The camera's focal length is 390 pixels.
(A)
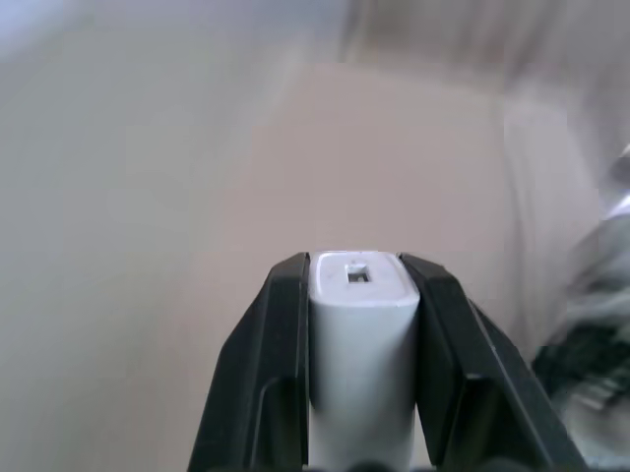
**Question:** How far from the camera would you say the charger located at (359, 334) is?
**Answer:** approximately 7 centimeters

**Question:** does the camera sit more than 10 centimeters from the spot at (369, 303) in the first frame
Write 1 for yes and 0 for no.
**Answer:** 0

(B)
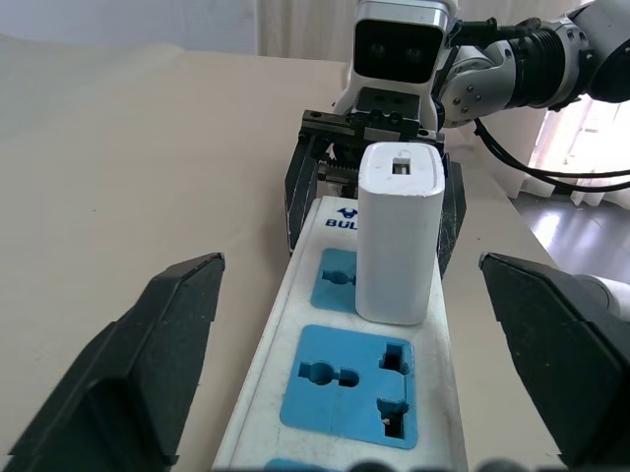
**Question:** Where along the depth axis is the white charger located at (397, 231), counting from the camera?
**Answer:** approximately 10 centimeters

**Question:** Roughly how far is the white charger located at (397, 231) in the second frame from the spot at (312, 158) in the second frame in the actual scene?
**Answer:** approximately 11 centimeters

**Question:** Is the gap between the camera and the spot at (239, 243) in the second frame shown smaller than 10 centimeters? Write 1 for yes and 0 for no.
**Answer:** 0

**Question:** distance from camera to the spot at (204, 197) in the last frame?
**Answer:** approximately 24 centimeters

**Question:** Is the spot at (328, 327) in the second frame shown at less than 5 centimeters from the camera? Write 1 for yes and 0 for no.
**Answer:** 0

